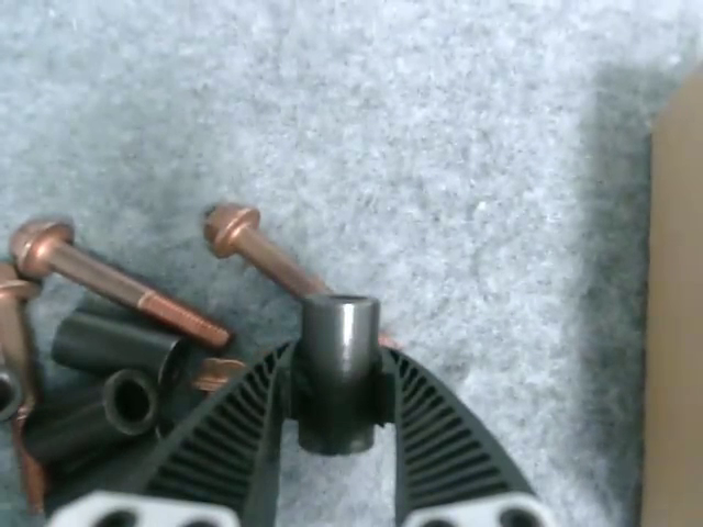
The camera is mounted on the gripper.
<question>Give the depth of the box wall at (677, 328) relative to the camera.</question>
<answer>about 5.5 in</answer>
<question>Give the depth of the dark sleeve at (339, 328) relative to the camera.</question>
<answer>about 4.5 in</answer>
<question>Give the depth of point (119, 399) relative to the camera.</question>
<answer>about 5.1 in</answer>
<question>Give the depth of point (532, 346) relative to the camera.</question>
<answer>about 6.1 in</answer>
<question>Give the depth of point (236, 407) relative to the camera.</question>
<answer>about 3.9 in</answer>
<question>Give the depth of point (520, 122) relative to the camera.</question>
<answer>about 7.3 in</answer>
